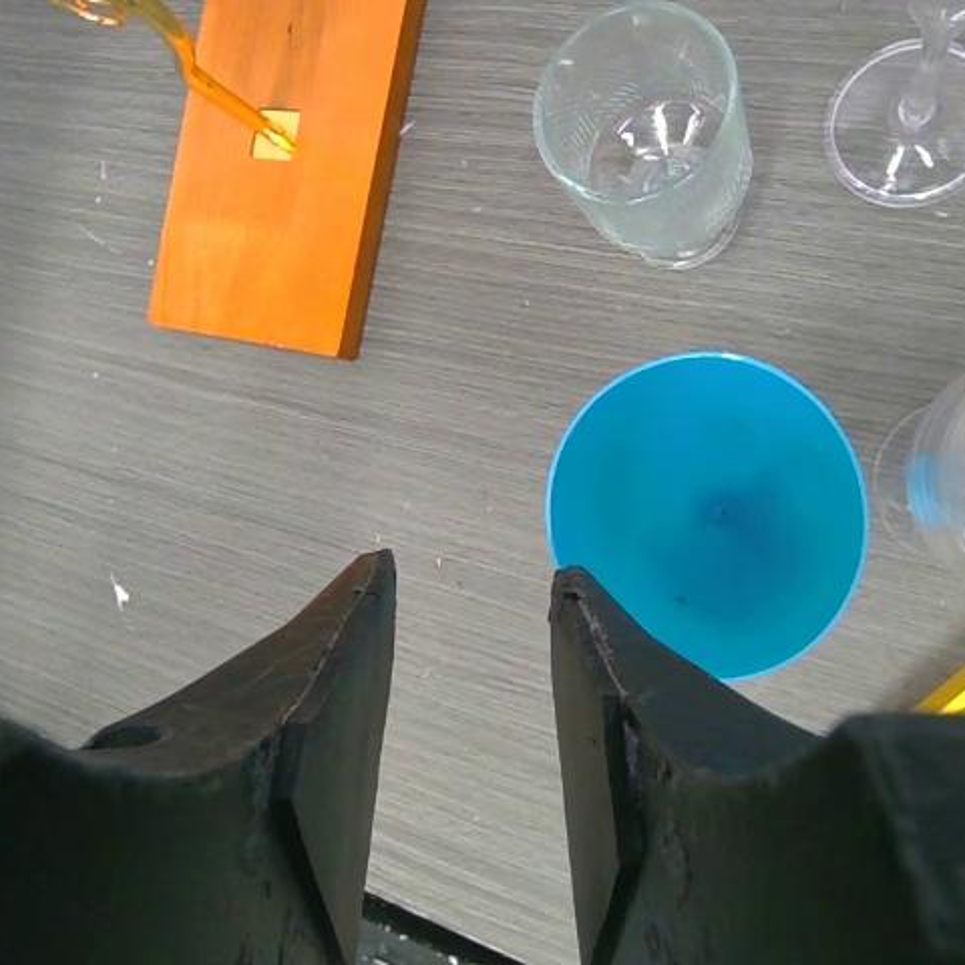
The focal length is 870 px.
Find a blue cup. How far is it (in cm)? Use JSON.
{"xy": [702, 487], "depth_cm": 29.0}
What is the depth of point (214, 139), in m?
0.452
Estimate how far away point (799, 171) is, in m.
0.373
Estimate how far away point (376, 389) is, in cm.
44.0
